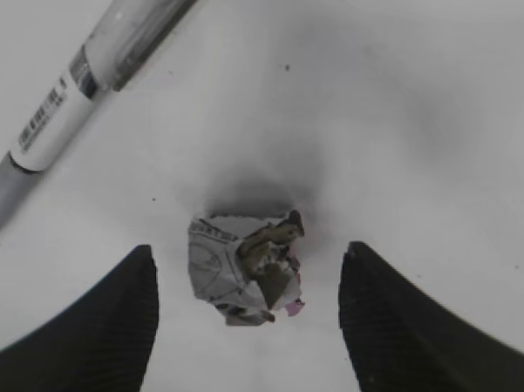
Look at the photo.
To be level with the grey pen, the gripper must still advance 0.5 inches.
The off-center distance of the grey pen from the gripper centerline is 0.9 inches left.
